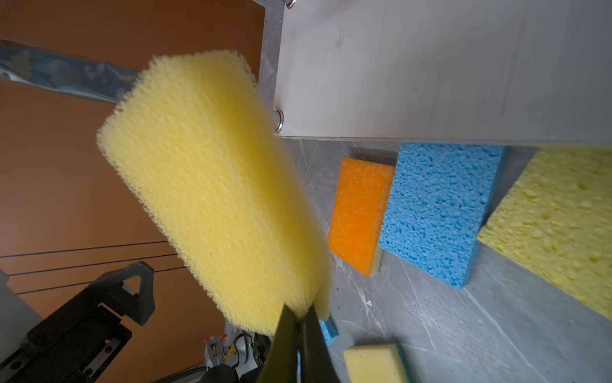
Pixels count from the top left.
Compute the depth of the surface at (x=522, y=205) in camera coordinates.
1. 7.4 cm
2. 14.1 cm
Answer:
2
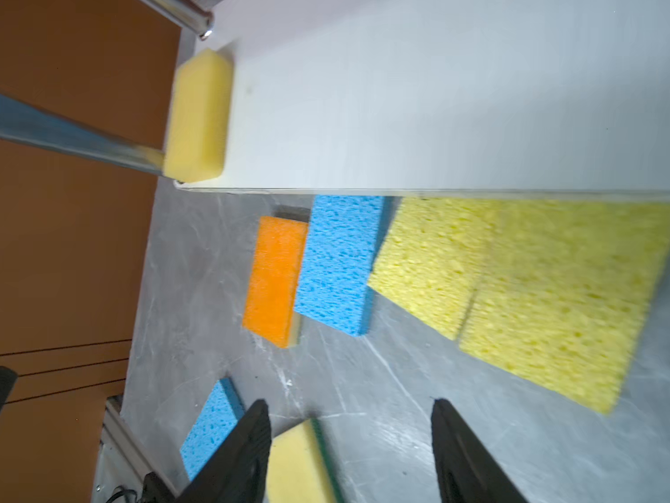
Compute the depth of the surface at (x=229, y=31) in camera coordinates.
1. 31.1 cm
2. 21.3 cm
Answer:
1
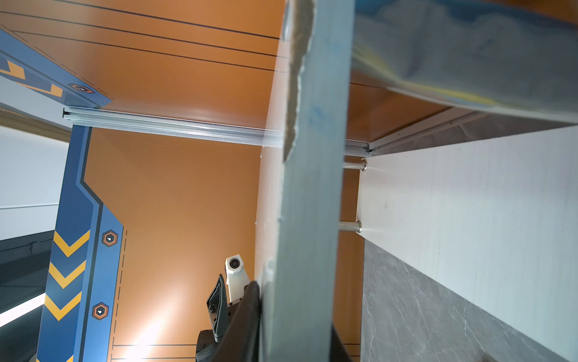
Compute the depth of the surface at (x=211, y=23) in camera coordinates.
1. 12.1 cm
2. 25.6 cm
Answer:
2
